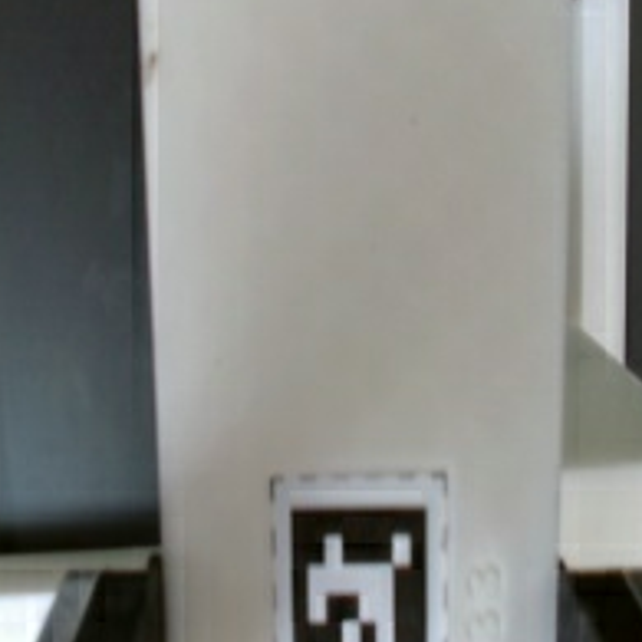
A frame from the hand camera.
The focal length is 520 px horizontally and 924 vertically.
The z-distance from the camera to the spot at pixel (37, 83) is 284 millimeters.
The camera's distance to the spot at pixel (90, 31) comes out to 280 millimeters.
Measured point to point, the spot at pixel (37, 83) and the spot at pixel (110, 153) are 44 millimeters apart.
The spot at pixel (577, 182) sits 247 millimeters from the camera.
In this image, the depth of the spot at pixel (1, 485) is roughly 310 millimeters.
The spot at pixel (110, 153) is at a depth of 286 millimeters.
